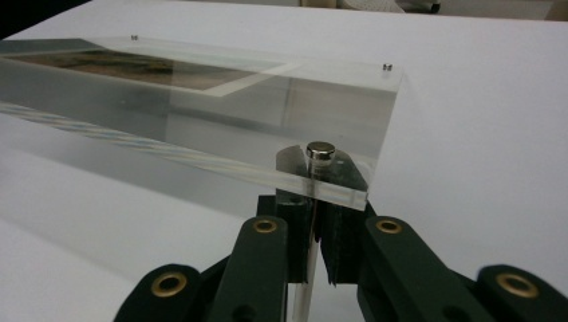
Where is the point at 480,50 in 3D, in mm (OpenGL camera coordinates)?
(196, 110, -288)

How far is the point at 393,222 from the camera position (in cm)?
7.2

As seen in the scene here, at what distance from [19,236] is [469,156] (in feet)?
0.958

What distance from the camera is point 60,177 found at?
0.212m

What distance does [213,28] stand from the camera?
38.2 centimetres

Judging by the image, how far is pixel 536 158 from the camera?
7.38 inches

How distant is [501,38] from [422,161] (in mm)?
215

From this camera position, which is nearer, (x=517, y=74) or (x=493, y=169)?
(x=493, y=169)

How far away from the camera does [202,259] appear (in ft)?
0.520

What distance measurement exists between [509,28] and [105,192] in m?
0.421

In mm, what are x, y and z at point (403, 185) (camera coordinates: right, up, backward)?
(75, -16, -182)

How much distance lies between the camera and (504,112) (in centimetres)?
22.2

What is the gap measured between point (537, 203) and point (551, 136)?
6.8cm

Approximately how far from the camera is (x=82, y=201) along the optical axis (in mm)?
194

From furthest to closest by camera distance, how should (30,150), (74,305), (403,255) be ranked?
1. (30,150)
2. (74,305)
3. (403,255)

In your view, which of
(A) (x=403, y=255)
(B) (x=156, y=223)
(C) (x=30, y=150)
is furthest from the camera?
(C) (x=30, y=150)

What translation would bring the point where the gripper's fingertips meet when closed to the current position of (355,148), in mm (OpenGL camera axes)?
(43, 15, -95)

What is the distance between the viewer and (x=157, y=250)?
0.164 meters

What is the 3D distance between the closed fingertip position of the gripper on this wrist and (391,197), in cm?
8.7

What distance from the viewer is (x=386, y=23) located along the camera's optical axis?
35.0 centimetres

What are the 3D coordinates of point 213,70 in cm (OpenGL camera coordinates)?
(-7.3, 9.4, -30.3)

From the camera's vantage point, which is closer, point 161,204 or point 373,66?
point 161,204

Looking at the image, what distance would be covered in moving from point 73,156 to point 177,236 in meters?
0.128

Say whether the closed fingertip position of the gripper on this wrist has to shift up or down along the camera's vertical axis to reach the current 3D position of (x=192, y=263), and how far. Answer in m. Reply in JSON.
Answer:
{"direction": "down", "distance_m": 0.049}

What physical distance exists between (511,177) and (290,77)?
0.192 m

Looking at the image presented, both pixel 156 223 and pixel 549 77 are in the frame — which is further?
pixel 549 77

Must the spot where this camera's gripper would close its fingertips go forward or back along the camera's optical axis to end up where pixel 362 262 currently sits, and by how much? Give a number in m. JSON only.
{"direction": "back", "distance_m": 0.038}
